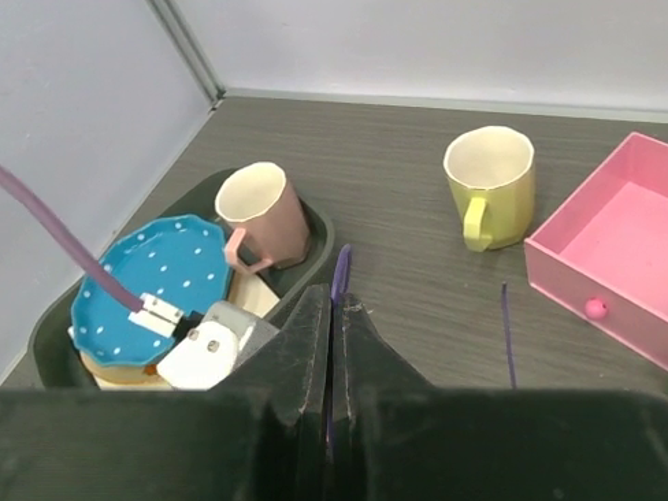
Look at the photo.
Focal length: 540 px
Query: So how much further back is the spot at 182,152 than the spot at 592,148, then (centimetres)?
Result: 26.5 centimeters.
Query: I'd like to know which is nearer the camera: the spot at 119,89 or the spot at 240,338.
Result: The spot at 240,338.
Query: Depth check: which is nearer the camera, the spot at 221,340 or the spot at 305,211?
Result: The spot at 221,340.
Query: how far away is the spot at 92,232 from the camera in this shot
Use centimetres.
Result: 83.2 centimeters.
